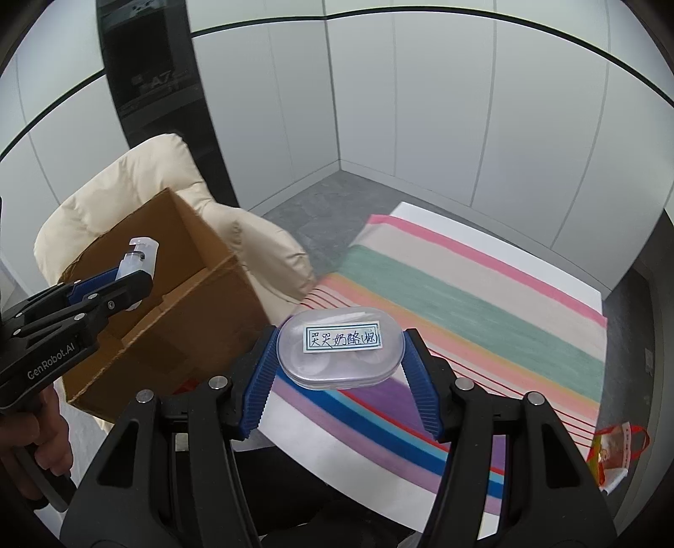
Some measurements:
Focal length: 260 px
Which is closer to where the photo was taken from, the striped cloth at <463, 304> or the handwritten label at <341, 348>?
the handwritten label
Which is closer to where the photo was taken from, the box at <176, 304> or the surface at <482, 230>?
the box at <176, 304>
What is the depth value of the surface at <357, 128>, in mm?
around 1364 mm
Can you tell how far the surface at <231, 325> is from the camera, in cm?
around 31.8 cm
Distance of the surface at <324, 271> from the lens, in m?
around 1.091 m
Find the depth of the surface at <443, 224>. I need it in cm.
around 53.2 cm
